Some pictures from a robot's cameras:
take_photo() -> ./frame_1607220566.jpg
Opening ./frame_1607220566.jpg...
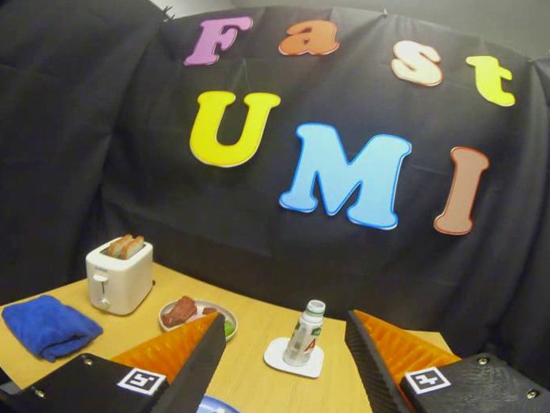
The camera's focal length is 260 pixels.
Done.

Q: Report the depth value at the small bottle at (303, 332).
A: 18.8in.
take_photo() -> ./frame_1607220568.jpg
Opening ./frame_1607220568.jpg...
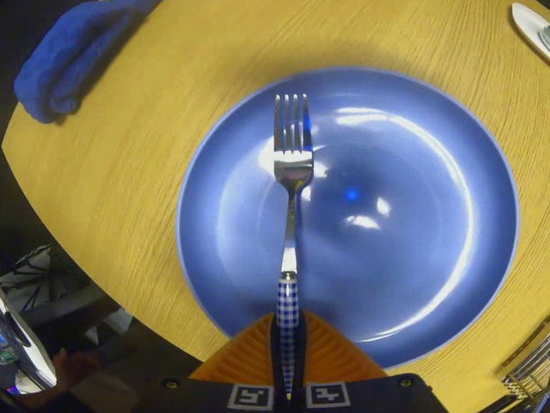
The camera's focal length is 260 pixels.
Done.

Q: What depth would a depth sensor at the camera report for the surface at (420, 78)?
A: 5.4in.
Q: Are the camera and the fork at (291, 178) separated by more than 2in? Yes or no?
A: Yes.
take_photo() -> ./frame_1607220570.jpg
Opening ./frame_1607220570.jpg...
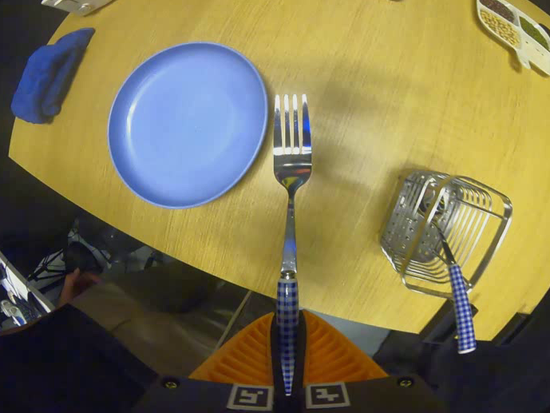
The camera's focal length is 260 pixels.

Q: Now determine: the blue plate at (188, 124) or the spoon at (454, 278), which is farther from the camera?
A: The blue plate.
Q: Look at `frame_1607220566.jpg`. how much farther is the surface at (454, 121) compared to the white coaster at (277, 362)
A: 4.1in.
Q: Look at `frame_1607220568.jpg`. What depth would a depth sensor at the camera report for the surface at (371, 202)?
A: 5.5in.
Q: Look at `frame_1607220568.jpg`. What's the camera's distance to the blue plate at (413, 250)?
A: 5.4in.
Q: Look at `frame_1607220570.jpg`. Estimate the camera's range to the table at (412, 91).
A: 9.0in.
